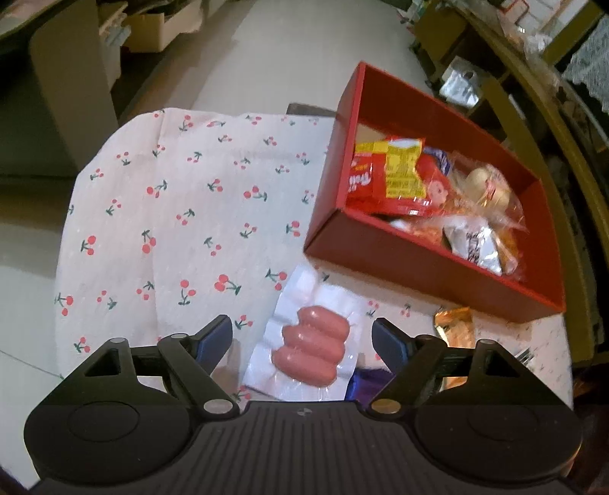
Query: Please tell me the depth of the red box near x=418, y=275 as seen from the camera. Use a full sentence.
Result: Looking through the camera, the red box near x=418, y=275 is about 8.1 inches away.
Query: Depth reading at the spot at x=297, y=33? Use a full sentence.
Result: The depth of the spot at x=297, y=33 is 34.6 inches.
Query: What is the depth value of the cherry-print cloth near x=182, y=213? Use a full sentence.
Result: From where the picture was taken, the cherry-print cloth near x=182, y=213 is about 7.7 inches away.
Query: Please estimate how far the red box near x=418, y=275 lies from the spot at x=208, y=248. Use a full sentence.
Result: The distance from the red box near x=418, y=275 to the spot at x=208, y=248 is 6.2 inches.
